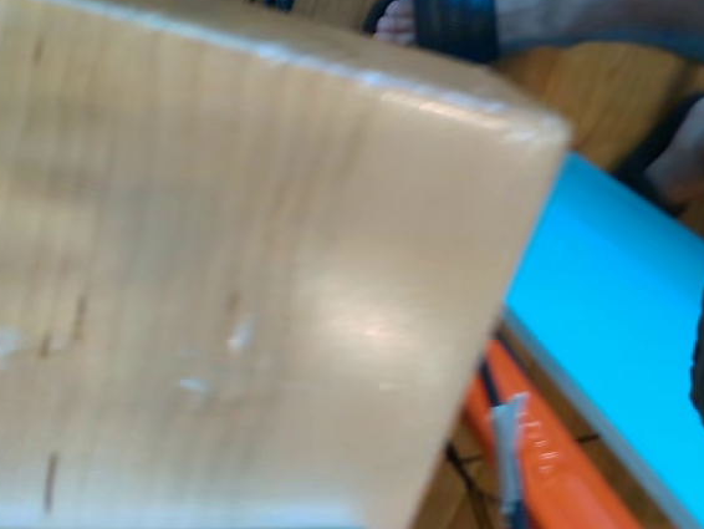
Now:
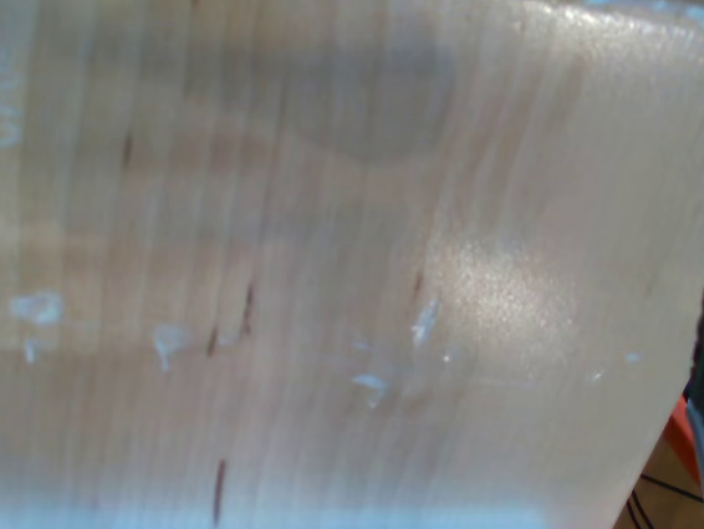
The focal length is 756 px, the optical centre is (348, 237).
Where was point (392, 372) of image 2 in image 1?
[211, 378]
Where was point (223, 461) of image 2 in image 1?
[54, 454]
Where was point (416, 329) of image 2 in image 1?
[232, 340]
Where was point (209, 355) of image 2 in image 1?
[43, 358]
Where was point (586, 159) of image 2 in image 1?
[371, 205]
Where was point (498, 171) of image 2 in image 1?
[298, 211]
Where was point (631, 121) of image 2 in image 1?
[405, 176]
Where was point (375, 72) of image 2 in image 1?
[192, 126]
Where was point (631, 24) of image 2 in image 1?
[401, 101]
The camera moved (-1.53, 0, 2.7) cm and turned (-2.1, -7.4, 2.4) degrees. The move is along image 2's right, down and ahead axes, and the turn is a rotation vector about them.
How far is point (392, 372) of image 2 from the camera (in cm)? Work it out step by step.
Same point in image 1: (211, 378)
Lens distortion: small
With the camera's turn undone = (211, 378) rotated by (2.1, 7.4, -2.4) degrees = (316, 351)
Parallax in x = 316 - 392 = -76 px
Pixels from centre = 316 - 348 = -32 px
Depth = (focal length * move right - pixels from centre * move ahead) / parallax = (756 * (-1.53) - (-32) * 2.7) / (-76) = (-1156.68 - (-86.4)) / (-76) = -1070.28 / (-76) = 14.1 cm
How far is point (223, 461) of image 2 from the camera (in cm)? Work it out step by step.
Same point in image 1: (54, 454)
Lens distortion: small
With the camera's turn undone = (54, 454) rotated by (2.1, 7.4, -2.4) degrees = (172, 426)
Parallax in x = 172 - 223 = -51 px
Pixels from centre = 172 - 348 = -176 px
Depth = (focal length * move right - pixels from centre * move ahead) / parallax = (756 * (-1.53) - (-176) * 2.7) / (-51) = (-1156.68 - (-475.2)) / (-51) = -681.48 / (-51) = 13.4 cm
